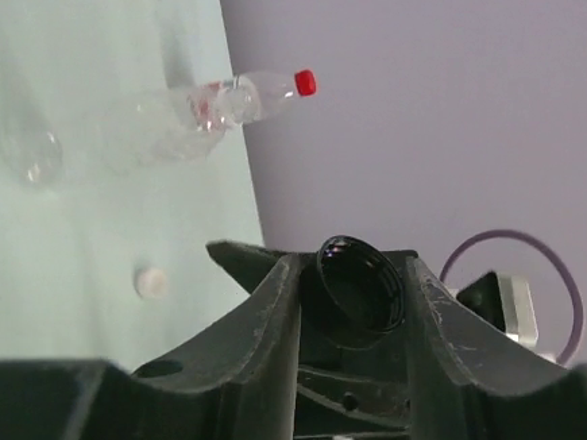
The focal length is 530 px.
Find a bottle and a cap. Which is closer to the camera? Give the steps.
Bottle: at (172, 126), depth ~ 39.3 cm
Cap: at (306, 85), depth ~ 65.5 cm
Comparison: 39.3 < 65.5
Closer: bottle
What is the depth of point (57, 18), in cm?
50.7
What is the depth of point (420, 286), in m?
0.13
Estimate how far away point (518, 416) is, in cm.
4.9
